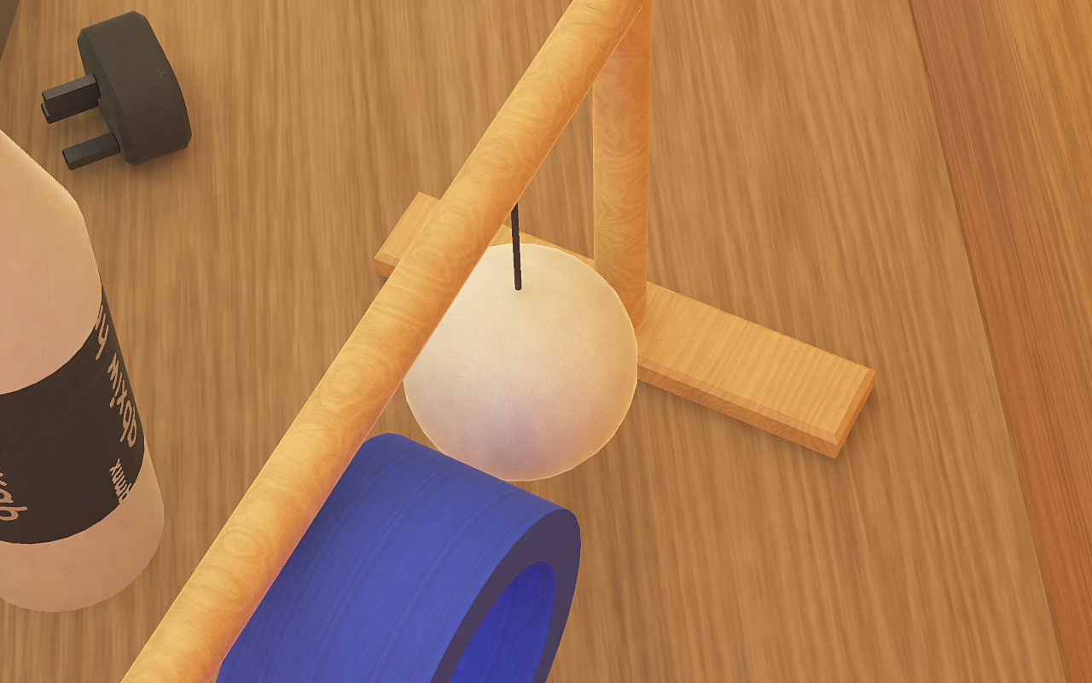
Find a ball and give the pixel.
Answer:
(526, 366)

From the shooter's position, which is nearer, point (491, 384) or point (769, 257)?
point (491, 384)

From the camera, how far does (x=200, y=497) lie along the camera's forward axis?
2.546 ft

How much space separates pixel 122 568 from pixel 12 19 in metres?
0.232

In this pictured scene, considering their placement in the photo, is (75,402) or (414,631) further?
(75,402)

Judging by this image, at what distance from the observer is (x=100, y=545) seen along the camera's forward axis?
734mm

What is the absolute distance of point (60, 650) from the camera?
2.452 ft

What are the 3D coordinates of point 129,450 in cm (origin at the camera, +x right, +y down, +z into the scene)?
(-11.8, 3.1, 72.1)

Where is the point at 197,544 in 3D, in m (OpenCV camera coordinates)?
(-0.105, 0.061, 0.767)

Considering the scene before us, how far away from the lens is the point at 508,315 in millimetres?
687

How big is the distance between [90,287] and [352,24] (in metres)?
0.245

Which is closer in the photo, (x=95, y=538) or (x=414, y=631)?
(x=414, y=631)

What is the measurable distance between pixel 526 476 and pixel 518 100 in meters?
0.117

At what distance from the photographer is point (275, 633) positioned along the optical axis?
0.587m

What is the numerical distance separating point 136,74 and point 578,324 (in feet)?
0.692

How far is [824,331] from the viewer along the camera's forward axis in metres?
0.806

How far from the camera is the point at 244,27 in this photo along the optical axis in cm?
88.4

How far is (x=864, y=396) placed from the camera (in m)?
0.783
